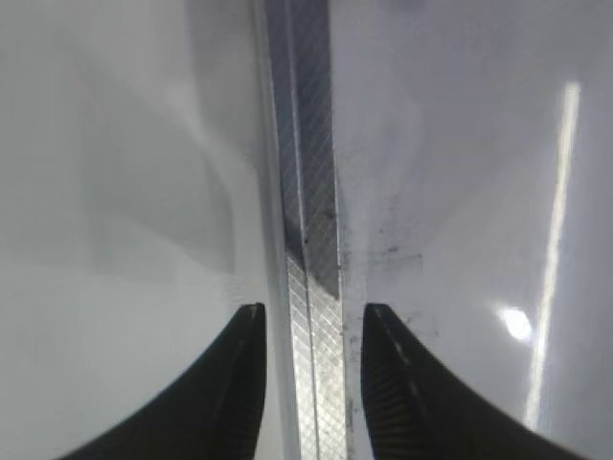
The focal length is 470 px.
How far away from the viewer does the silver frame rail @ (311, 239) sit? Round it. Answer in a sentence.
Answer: Seen from the camera, the silver frame rail @ (311, 239) lies at a depth of 13 centimetres.
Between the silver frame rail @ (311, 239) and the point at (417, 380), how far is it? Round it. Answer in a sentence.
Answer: The point at (417, 380) and the silver frame rail @ (311, 239) are 6 centimetres apart.
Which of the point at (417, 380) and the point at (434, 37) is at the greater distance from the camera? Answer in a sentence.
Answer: Between the point at (417, 380) and the point at (434, 37), the object deeper in the scene is the point at (434, 37).
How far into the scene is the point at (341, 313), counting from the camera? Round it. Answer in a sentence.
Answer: The point at (341, 313) has a depth from the camera of 14 centimetres.
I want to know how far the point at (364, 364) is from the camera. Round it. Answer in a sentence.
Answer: Judging by eye, the point at (364, 364) is 11 centimetres from the camera.
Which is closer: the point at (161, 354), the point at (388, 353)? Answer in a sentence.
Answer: Of the point at (161, 354) and the point at (388, 353), the lower depth value goes to the point at (388, 353).
